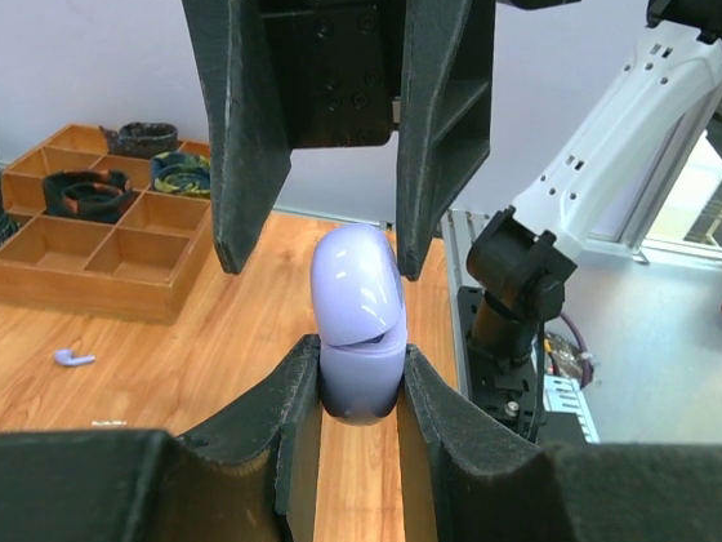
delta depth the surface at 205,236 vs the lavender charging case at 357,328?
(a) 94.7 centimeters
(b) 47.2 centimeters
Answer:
(b) 47.2 centimeters
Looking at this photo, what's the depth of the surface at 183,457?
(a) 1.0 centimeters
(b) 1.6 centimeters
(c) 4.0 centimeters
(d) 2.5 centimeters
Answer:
(c) 4.0 centimeters
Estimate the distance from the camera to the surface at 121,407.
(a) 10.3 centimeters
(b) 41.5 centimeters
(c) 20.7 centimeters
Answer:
(b) 41.5 centimeters
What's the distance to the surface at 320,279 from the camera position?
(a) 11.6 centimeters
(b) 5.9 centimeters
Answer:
(a) 11.6 centimeters
